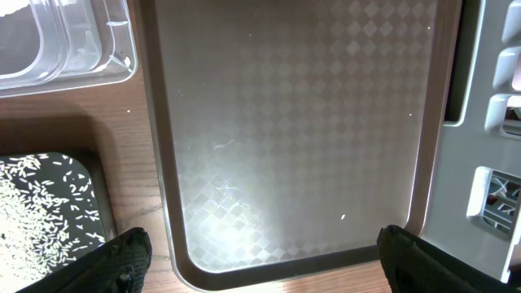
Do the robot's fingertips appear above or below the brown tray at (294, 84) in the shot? Below.
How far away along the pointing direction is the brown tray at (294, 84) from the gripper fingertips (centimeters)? 18.6 cm.
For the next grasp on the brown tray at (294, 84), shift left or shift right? Right.
